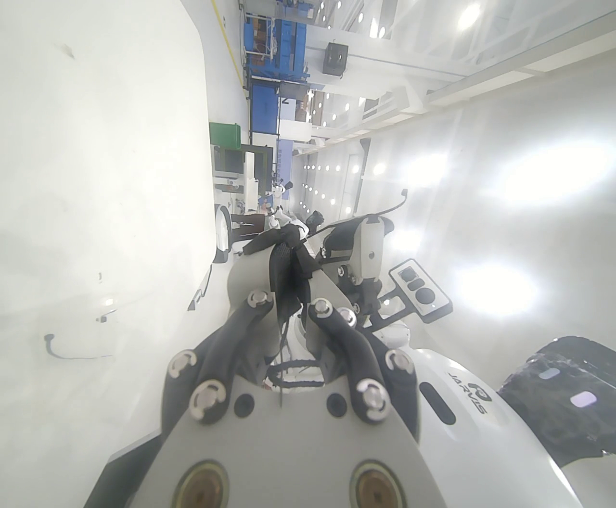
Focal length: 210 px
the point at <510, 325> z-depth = 127.5 in.
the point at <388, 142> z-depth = 201.4 in.
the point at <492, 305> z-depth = 134.9 in.
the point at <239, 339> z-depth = 3.2 in.
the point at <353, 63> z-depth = 161.8 in.
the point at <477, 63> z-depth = 133.2 in.
